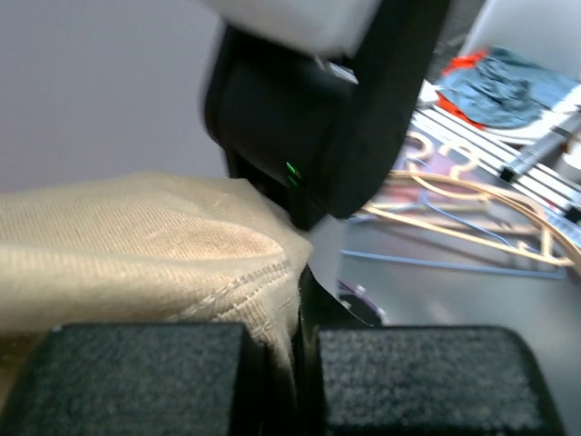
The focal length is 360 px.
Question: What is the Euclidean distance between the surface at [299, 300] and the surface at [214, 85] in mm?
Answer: 120

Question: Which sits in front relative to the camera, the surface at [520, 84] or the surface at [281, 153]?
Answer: surface at [281, 153]

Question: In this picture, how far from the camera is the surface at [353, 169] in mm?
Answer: 155

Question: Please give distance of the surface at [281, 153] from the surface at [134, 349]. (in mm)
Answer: 125

